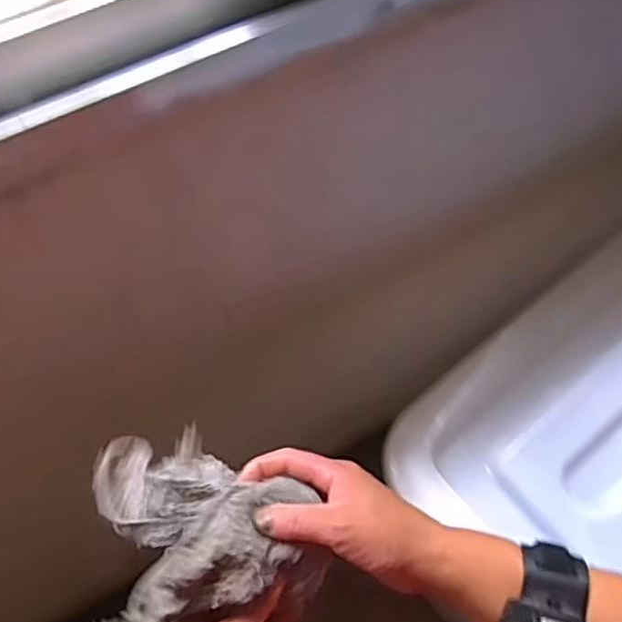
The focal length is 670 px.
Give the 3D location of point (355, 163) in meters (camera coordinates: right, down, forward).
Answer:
(0.057, -0.190, 0.867)

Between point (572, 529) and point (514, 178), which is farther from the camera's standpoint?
point (514, 178)

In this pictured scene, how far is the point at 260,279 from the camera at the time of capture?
0.912 meters

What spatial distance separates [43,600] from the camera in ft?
3.844

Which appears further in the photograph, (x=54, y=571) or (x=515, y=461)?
(x=54, y=571)

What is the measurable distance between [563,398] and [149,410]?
0.554 m

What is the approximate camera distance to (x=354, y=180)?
876 millimetres

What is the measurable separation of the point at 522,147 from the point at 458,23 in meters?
0.160

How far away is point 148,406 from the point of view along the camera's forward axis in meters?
0.955

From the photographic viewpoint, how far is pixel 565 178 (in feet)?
2.576

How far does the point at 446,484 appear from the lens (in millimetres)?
699

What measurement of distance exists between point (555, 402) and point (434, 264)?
0.827ft

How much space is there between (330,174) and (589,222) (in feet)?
1.055

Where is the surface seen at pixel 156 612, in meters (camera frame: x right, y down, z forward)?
(-0.088, 0.171, 0.380)

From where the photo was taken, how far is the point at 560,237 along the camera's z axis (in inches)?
32.34

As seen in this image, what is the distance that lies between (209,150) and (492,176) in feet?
1.409

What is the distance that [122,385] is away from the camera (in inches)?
37.02

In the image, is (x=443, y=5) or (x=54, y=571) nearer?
(x=443, y=5)

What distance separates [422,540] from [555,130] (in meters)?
0.543

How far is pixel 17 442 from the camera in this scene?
120.5cm

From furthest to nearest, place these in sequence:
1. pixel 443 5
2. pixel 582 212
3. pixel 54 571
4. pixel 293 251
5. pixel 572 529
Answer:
pixel 54 571 > pixel 293 251 > pixel 582 212 > pixel 572 529 > pixel 443 5

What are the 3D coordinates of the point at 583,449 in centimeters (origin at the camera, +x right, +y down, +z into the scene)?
(28.9, 14.7, 71.7)

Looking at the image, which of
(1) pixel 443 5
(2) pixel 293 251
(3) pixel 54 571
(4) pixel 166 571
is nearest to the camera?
(4) pixel 166 571
